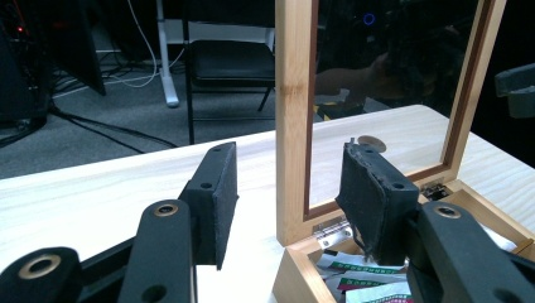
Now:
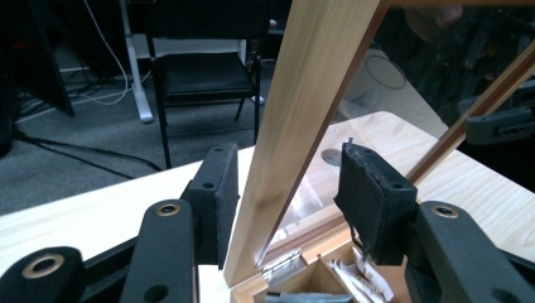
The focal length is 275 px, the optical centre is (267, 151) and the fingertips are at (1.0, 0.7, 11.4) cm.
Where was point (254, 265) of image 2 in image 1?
[305, 229]
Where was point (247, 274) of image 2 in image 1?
[300, 236]
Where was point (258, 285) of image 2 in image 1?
[311, 246]
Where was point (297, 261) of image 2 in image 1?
[347, 229]
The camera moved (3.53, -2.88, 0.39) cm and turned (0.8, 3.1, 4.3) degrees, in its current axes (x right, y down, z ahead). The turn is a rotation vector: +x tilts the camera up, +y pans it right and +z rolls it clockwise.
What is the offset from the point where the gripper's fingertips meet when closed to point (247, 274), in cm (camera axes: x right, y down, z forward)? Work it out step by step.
Match in image 1: (300, 236)
Lens distortion: small
Corrected for the turn = (300, 236) rotated by (-0.8, -3.1, -4.3) degrees = (292, 238)
Parallax in x = 292 - 247 = 45 px
Pixels from centre = 292 - 267 = 25 px
Depth = (focal length * move right - pixels from centre * move ahead) / parallax = (275 * 3.53 - 25 * 0.39) / 45 = (970.75 - 9.75) / 45 = 961 / 45 = 21.4 cm
Right of the camera = (x - centre x) * depth / focal length = (247 - 267) * 21.4 / 275 = -1.6 cm
Down from the camera = (y - centre y) * depth / focal length = (274 - 151) * 21.4 / 275 = 9.6 cm
Offset = (right, down, depth) - fingertips = (-1.6, 9.6, 21.4) - (1.0, 0.7, 11.4) = (-2.6, 8.9, 10.0) cm
Between the fingers? no
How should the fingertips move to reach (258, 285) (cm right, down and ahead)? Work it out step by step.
Match in image 1: (311, 246)
Lens distortion: small
Corrected for the turn = (311, 246) rotated by (-0.8, -3.1, -4.3) degrees = (303, 247)
Parallax in x = 303 - 258 = 45 px
Pixels from centre = 303 - 267 = 36 px
Depth = (focal length * move right - pixels from centre * move ahead) / parallax = (275 * 3.53 - 36 * 0.39) / 45 = (970.75 - 14.04) / 45 = 956.71 / 45 = 21.3 cm
Right of the camera = (x - centre x) * depth / focal length = (258 - 267) * 21.3 / 275 = -0.7 cm
Down from the camera = (y - centre y) * depth / focal length = (285 - 151) * 21.3 / 275 = 10.4 cm
Offset = (right, down, depth) - fingertips = (-0.7, 10.4, 21.3) - (1.0, 0.7, 11.4) = (-1.7, 9.7, 9.9) cm
Between the fingers? no
